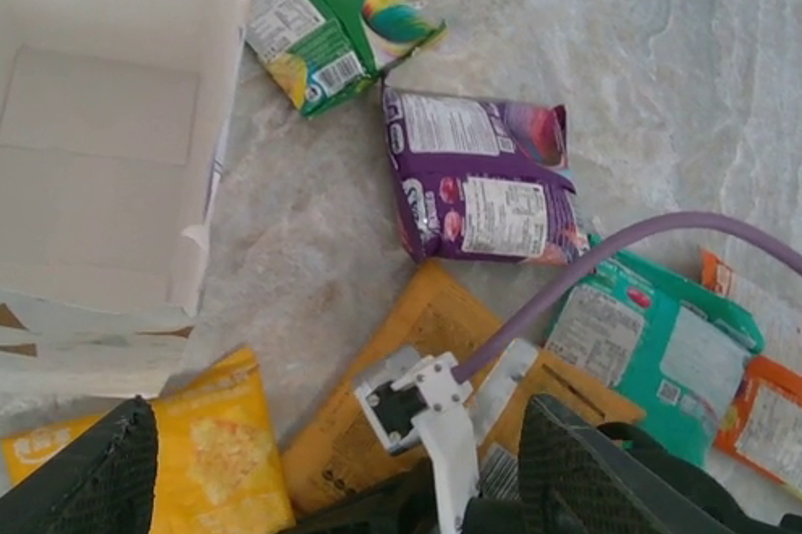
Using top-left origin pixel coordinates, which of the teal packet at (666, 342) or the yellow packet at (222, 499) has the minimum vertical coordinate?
The teal packet.
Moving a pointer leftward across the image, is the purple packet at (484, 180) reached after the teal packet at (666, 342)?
Yes.
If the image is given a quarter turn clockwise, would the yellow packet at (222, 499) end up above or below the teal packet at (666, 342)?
Above.
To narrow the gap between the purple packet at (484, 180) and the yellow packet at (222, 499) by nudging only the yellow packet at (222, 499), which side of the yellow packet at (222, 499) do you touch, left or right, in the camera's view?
Left.
